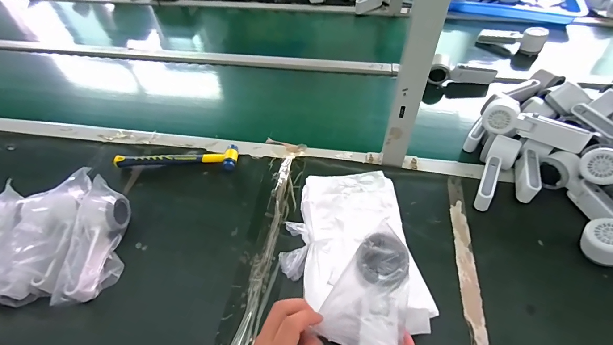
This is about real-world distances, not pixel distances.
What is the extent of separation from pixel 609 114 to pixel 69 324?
1.006 m

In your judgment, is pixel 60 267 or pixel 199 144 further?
pixel 199 144

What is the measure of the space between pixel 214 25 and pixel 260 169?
147.5 cm

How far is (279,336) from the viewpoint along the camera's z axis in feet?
1.021

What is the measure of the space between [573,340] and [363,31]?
1.052 metres

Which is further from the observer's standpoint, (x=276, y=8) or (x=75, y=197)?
(x=276, y=8)

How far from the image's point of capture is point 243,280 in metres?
0.494

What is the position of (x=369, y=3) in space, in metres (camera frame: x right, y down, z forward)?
(0.207, -0.559, 1.052)

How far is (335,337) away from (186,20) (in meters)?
1.325

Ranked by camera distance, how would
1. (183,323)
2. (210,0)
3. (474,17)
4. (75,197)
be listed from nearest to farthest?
(183,323), (75,197), (474,17), (210,0)

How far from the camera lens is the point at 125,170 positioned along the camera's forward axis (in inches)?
25.66

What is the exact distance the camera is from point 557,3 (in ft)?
3.437

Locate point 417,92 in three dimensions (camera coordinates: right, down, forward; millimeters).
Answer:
(170, -122, 486)

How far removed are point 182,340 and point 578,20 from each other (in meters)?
1.357

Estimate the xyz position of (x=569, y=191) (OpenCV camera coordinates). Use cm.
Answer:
(46.1, 3.3, 55.8)

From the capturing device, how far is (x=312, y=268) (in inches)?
17.80

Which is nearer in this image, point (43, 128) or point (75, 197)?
point (75, 197)

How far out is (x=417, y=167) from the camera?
62.5cm

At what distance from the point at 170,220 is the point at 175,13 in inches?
39.06

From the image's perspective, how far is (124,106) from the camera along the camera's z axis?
0.921m

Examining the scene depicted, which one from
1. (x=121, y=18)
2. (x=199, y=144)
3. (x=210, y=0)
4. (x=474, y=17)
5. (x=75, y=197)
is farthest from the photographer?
(x=121, y=18)

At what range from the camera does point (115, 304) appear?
48.5 centimetres

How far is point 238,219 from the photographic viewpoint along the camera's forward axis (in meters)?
0.568
